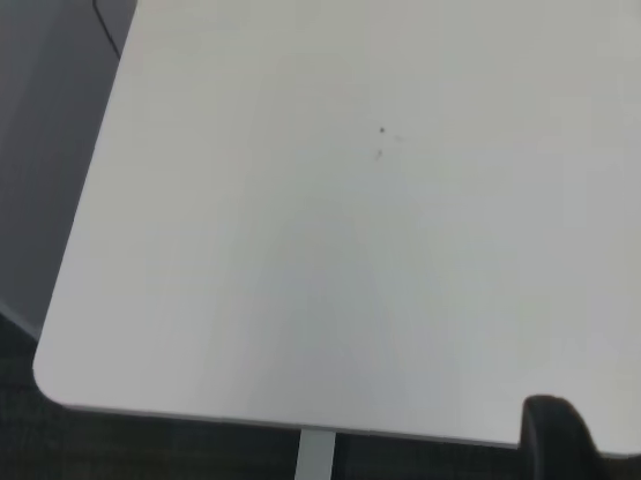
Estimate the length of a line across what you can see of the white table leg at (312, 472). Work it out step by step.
True span ≈ 5.7 cm
Opposite edges: (296, 471), (330, 475)
Apparent span = √((330 − 296)² + (475 − 471)²) = 34 px
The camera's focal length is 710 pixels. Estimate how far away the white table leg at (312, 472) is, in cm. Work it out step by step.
Depth = focal length × true span ÷ apparent span = 710 × 5.7 ÷ 34 = 119.0 cm
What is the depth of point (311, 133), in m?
0.55
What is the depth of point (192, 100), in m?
0.56
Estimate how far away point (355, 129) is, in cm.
54.6
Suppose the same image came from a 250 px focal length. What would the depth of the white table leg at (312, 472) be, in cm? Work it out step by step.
Depth = focal length × true span ÷ apparent span = 250 × 5.7 ÷ 34 = 41.9 cm
